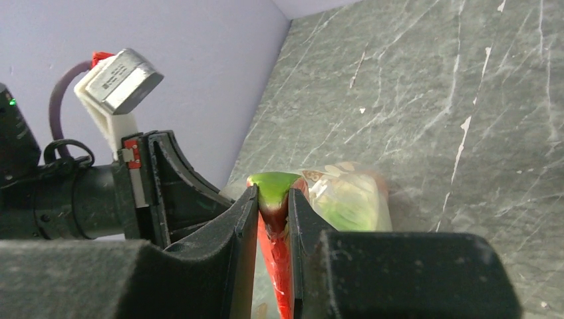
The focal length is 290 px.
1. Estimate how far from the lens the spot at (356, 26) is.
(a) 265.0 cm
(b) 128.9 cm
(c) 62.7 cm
(c)
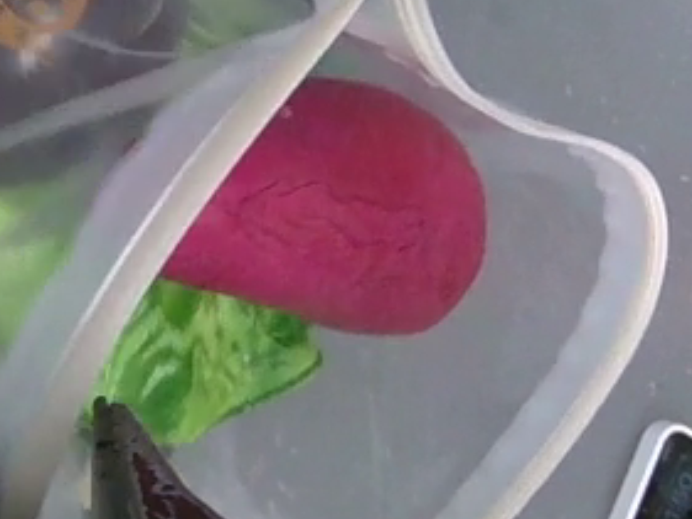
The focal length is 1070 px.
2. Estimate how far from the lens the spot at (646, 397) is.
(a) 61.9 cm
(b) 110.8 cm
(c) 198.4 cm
(a)
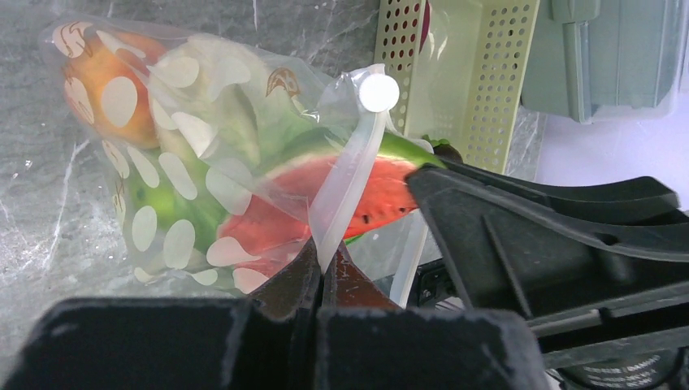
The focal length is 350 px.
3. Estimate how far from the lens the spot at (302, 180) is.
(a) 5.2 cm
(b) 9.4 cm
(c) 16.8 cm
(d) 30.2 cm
(c)
